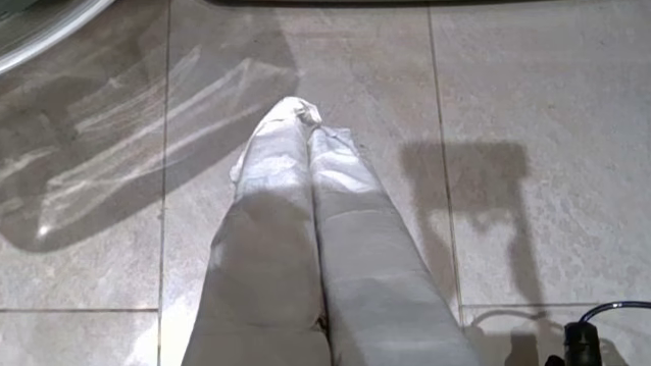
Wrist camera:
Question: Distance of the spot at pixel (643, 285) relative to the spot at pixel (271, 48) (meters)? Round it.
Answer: 0.52 m

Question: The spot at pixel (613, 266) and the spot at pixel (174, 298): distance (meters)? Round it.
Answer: 0.50 m

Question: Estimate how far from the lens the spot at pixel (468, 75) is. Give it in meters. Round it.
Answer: 0.86 m

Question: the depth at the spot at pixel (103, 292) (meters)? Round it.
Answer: 0.72 m

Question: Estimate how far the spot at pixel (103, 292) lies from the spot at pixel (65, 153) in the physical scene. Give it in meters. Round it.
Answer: 0.17 m

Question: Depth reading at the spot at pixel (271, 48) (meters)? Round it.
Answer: 0.84 m

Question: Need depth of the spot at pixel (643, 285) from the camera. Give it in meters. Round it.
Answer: 0.80 m

